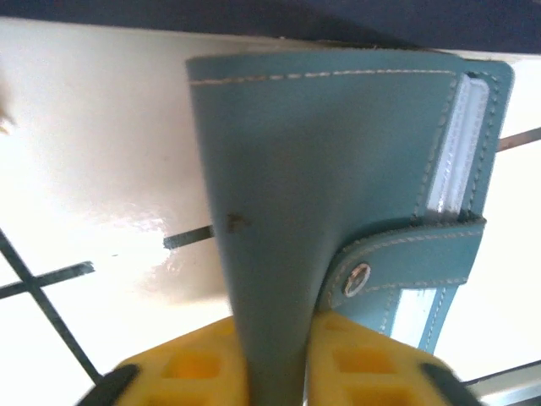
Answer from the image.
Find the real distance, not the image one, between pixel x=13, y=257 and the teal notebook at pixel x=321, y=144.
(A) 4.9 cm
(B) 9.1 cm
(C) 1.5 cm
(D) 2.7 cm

B

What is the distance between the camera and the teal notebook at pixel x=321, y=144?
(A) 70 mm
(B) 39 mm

A

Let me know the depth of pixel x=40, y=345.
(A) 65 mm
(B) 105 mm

B

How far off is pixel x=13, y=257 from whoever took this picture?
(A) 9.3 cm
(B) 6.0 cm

A

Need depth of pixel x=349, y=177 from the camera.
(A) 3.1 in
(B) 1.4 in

A

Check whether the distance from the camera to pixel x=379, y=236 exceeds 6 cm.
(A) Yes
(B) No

A

